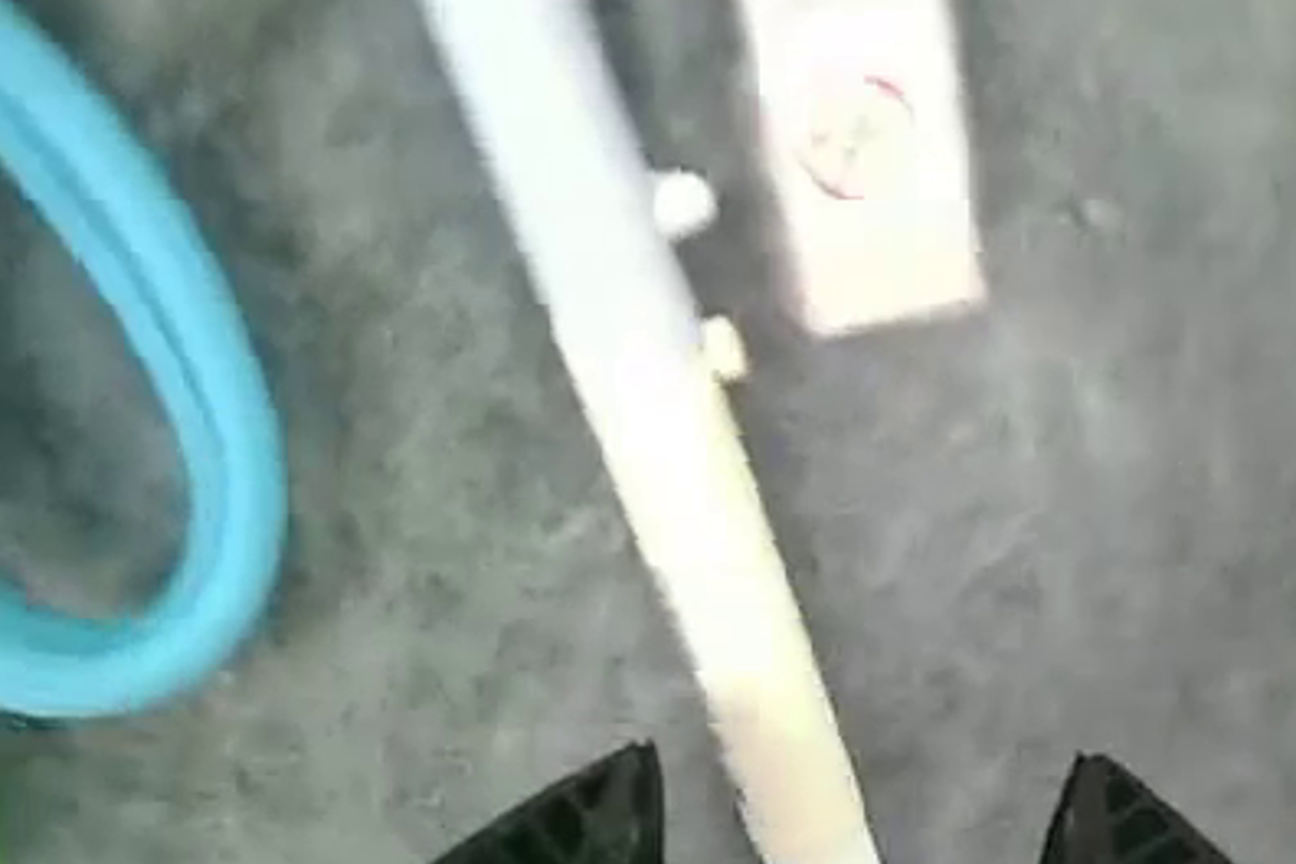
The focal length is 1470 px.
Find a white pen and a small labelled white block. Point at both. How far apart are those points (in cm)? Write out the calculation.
White pen: pixel (597, 371), depth ≈ 13.6 cm
Small labelled white block: pixel (842, 44), depth ≈ 13.3 cm
Gap in the image plane ≈ 3.7 cm
Depth gap = 13.6 - 13.3 = 0.3 cm
Straight-line distance = √(gap in the image plane² + depth gap²) = √(3.7² + 0.3²) = 3.7 cm
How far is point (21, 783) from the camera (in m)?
0.141
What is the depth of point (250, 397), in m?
0.127
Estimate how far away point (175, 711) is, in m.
0.142
